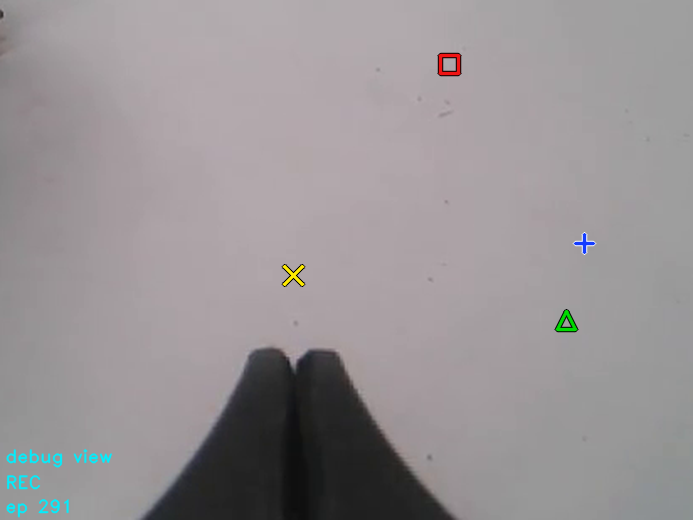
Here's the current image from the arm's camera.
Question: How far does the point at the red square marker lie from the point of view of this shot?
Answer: 48.9 centimetres

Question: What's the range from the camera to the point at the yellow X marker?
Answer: 35.8 centimetres

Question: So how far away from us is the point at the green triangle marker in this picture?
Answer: 37.6 centimetres

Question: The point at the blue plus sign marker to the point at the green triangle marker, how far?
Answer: 5.4 centimetres

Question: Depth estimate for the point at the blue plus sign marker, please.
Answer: 41.3 centimetres

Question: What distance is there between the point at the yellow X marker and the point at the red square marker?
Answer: 19.8 centimetres

